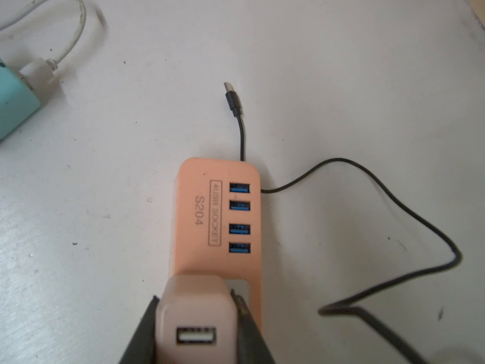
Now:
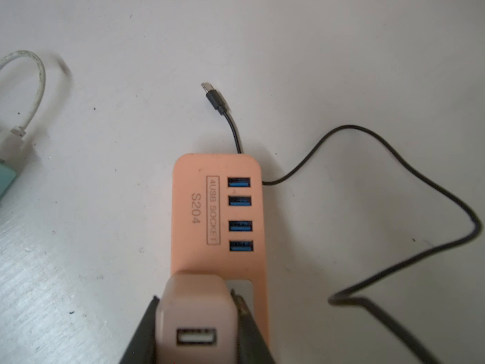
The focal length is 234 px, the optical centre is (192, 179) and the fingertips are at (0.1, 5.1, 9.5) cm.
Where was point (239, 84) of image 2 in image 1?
[253, 96]
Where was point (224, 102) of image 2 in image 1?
[240, 106]
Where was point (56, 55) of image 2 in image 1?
[95, 5]
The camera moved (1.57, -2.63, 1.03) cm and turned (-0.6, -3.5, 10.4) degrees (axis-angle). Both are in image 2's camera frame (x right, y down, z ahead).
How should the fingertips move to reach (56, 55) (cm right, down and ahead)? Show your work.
In image 1: (95, 5)
Lens distortion: small, but non-square pixels can throw off triangulation
Depth ~ 16.9 cm
Right of the camera ~ -9.8 cm
Down from the camera ~ -8.4 cm
Offset = (right, down, depth) - fingertips = (-9.8, -8.4, 16.9) - (0.1, 5.1, 9.5) = (-9.9, -13.5, 7.4) cm
Between the fingers? no
